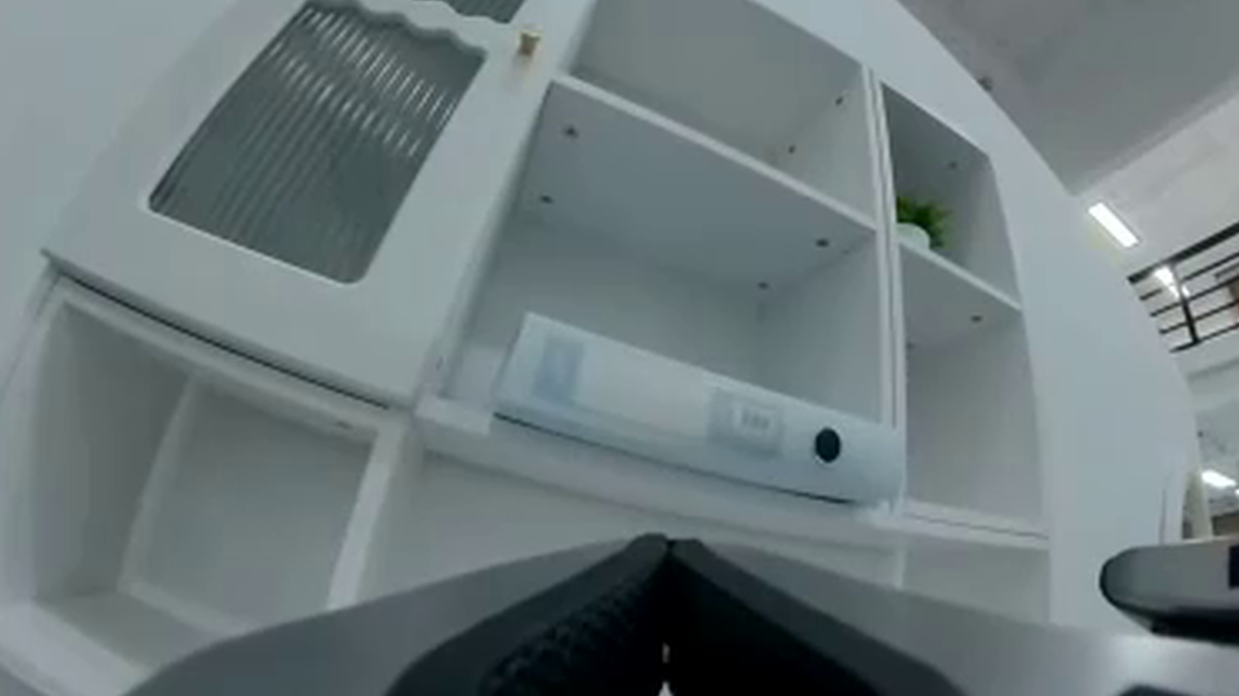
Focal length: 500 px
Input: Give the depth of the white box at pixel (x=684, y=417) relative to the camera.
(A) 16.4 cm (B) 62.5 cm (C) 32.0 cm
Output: C
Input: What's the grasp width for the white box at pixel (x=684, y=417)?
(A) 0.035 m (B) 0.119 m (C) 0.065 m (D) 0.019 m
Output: C
